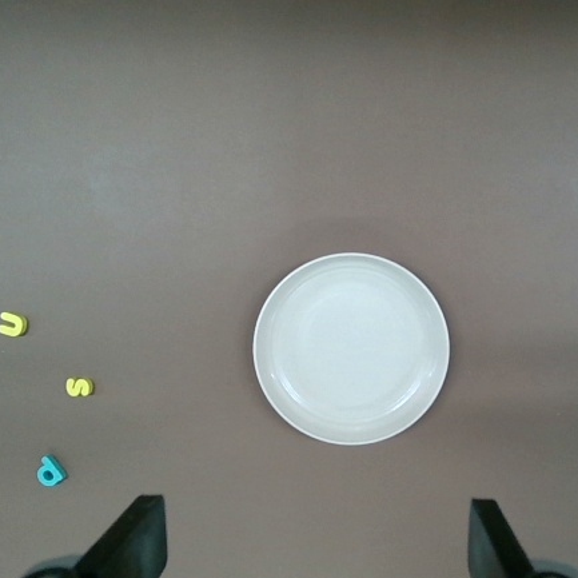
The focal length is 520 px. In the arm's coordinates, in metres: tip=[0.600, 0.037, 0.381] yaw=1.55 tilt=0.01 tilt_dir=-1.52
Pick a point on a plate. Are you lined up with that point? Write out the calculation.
Plate: pixel (350, 347)
Spot straight below the gripper: (346, 337)
Gap right in the picture: about 0.003 m
Gap up in the picture: about -0.011 m
Picture right, in the arm's axes = (cos(yaw), sin(yaw)) = (cos(1.55), sin(1.55)) = (0.021, 1.000)
Picture up, in the arm's axes = (-sin(yaw), cos(yaw)) = (-1.000, 0.021)
Move = gap right * picture right + gap up * picture up = 0.003 * (0.021, 1.000) + (-0.011) * (-1.000, 0.021) = (0.011, 0.003) m
Target = tip + move = (0.600, 0.037) + (0.011, 0.003) = (0.611, 0.040) m
Distance to move = sqrt(0.011^2 + 0.003^2) = 0.011 m
Lined up (within 0.02 m)? 0.011 < 0.02, so yes
